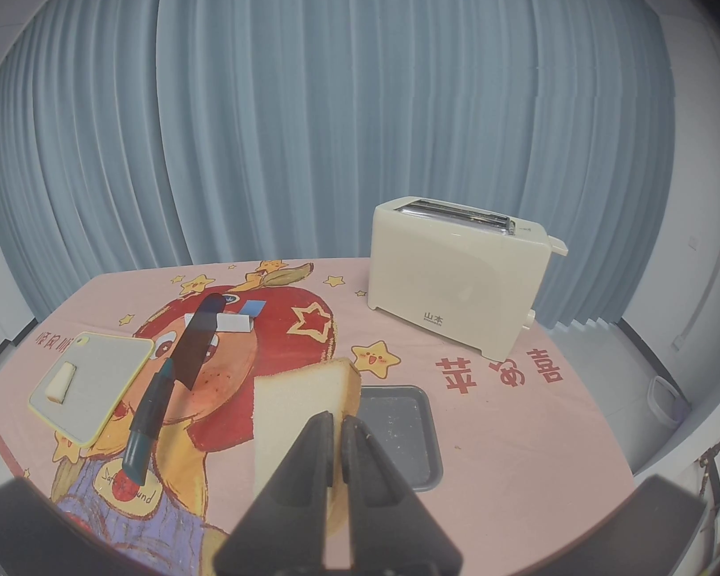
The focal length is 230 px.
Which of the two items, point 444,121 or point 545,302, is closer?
point 444,121

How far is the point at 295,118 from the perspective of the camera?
747 mm

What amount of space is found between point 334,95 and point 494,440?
3.420ft

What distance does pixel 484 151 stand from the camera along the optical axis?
84.7 cm

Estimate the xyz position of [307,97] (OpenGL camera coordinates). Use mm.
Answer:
(-181, 720, -708)

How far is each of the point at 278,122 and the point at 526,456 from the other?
3.622 feet

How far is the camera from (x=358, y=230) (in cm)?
99.8

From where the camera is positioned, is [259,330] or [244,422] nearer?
[244,422]

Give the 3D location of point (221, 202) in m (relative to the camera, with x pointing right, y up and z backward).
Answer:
(-0.603, 0.386, -0.879)

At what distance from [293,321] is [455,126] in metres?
0.974

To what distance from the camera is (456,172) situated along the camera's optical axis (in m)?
0.900

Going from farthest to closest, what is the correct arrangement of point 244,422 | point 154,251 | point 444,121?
1. point 154,251
2. point 444,121
3. point 244,422

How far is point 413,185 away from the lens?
0.921 meters

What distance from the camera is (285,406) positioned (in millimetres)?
98

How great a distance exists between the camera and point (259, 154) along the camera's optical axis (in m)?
0.800

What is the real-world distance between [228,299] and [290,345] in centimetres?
18.1

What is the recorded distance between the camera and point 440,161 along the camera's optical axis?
883 mm

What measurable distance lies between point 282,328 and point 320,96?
87.1 centimetres

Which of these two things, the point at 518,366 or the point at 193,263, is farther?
the point at 193,263

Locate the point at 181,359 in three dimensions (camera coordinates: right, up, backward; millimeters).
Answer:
(-200, -80, -206)

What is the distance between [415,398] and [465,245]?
17.5 centimetres

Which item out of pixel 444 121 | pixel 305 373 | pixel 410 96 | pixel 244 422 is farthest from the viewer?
pixel 444 121

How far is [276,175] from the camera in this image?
860 millimetres
